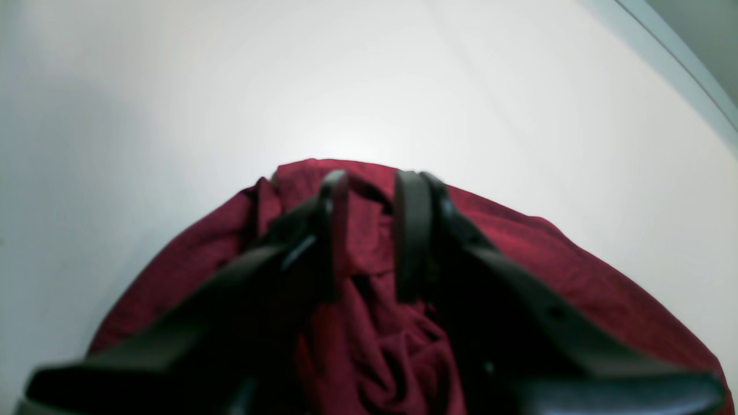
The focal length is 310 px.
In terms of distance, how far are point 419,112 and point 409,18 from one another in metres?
0.09

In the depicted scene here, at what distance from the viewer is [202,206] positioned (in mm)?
167

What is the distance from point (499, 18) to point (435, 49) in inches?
3.68

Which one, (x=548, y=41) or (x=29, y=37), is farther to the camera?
(x=548, y=41)

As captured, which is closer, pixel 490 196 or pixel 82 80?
pixel 82 80

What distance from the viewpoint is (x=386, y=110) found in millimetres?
223

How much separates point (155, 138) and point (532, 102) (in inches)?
11.28

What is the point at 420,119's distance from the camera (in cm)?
23.1

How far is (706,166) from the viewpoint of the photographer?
351mm

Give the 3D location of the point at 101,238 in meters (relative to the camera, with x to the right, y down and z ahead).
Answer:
(-0.131, 0.013, 0.148)

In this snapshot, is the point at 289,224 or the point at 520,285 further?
the point at 289,224

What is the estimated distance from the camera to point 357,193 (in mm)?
180

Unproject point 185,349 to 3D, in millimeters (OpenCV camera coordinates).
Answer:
(-31, 22, 50)

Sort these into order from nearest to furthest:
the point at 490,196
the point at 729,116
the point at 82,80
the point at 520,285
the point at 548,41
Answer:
the point at 520,285
the point at 82,80
the point at 490,196
the point at 548,41
the point at 729,116

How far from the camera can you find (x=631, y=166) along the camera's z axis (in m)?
0.30

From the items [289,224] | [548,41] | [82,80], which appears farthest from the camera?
[548,41]

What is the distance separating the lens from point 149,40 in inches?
7.12

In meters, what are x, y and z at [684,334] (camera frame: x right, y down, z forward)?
(0.250, 0.100, 0.248)

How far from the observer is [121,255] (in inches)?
5.87

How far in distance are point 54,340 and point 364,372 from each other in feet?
0.46

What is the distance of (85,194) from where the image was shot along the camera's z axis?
151 mm

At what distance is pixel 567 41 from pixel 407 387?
1.187 feet

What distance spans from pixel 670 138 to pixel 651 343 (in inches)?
9.38
